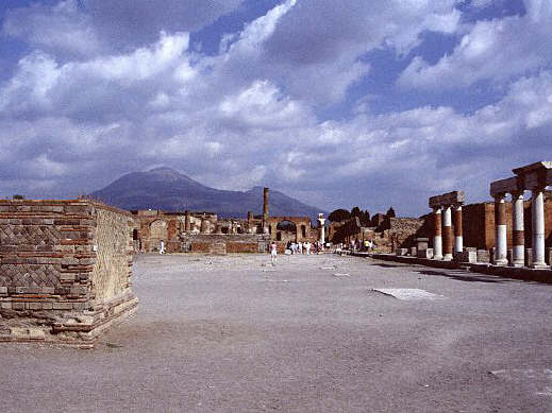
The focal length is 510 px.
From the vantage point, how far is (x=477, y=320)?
28.7ft

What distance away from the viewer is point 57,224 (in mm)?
6936

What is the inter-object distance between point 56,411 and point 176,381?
1185 millimetres

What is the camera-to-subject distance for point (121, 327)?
7932 mm

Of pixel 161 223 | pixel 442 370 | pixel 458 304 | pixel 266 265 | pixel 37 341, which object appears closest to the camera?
pixel 442 370

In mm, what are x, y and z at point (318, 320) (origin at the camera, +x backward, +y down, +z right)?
(-8730, 1965, 733)

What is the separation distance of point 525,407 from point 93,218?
222 inches

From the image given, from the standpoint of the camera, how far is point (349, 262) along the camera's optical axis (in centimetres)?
3301

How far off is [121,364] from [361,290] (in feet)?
31.3

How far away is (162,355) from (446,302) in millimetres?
7465

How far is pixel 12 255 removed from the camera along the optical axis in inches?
271

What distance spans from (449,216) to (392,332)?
2356 centimetres

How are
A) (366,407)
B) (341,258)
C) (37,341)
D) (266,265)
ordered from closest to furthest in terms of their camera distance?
(366,407) → (37,341) → (266,265) → (341,258)

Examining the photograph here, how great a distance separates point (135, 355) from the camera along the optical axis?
6.06m

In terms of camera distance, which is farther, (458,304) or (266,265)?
(266,265)

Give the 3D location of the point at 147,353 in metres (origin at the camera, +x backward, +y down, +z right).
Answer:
(-6.17, 1.80, -1.58)

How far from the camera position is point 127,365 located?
5.53 meters

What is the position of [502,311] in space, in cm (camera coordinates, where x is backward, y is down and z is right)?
(-989, 205, 441)

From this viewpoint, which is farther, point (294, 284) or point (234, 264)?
point (234, 264)

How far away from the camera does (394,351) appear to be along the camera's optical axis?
620cm

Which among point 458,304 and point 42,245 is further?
point 458,304

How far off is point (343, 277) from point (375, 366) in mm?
13919

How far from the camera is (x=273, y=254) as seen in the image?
3809 cm
